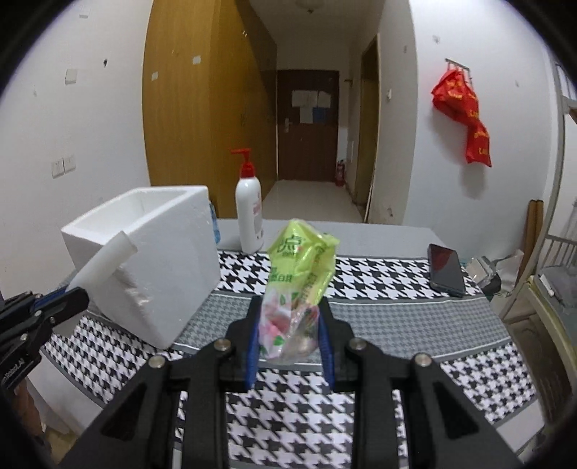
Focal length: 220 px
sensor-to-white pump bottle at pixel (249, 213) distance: 39.1 cm
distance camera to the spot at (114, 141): 98.0 cm
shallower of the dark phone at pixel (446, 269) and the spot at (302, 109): The dark phone at pixel (446, 269)
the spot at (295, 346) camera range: 10.1 cm
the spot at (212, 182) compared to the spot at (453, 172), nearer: The spot at (453, 172)
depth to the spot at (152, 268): 20.4 cm
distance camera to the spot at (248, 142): 206.1 cm
